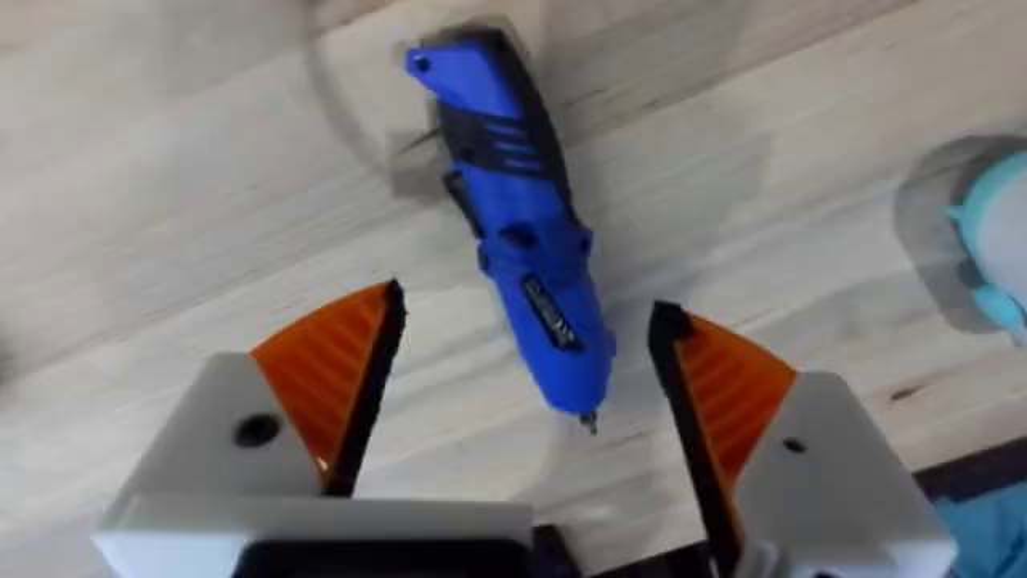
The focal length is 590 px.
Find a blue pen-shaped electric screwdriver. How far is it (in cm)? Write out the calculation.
Location: (507, 187)
Edges: (478, 248), (573, 214)
Span in pixels = sqrt((573 - 478)^2 + (248 - 214)^2) = 101 px
Physical span: about 4.8 cm
Depth = focal length * physical span / span in pixels = 590 * 4.8 / 101 = 28.0 cm
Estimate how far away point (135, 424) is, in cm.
35.1
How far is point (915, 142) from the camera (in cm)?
30.4
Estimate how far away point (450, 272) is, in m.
0.319
